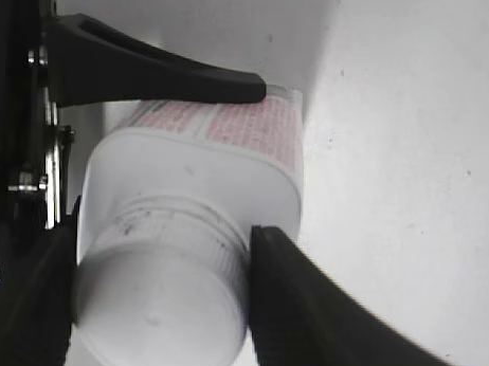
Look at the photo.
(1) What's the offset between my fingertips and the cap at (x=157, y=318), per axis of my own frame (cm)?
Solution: left: 0.2 cm, down: 0.0 cm, back: 1.7 cm
